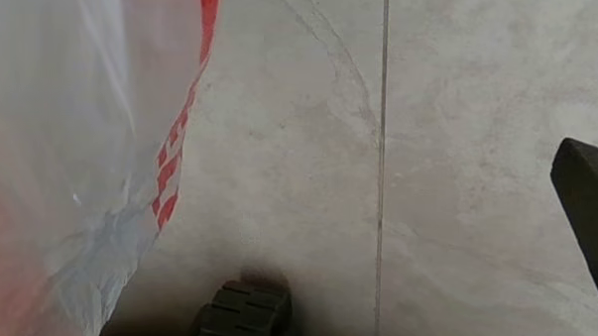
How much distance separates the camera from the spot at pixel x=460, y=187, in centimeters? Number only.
47.9
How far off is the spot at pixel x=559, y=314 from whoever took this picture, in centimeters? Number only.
50.4
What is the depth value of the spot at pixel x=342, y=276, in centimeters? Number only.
55.4
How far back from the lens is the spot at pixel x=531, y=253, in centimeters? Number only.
48.3
